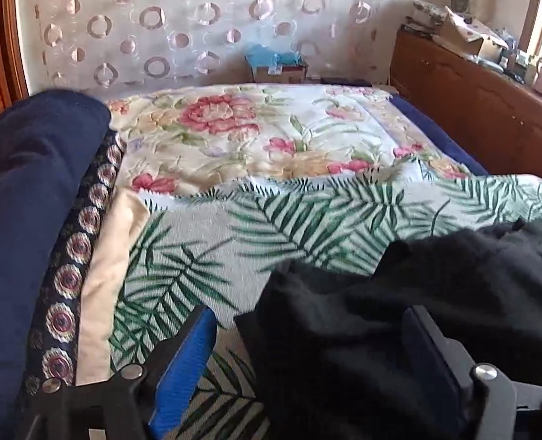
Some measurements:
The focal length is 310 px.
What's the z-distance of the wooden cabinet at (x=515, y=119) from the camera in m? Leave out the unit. 1.013
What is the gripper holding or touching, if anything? Apparently the black cloth
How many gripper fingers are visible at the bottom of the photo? There are two gripper fingers visible.
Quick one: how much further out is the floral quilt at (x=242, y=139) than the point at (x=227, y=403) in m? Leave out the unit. 0.685
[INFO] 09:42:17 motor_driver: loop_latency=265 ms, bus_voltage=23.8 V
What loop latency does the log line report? 265 ms
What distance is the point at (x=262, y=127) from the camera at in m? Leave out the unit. 0.883
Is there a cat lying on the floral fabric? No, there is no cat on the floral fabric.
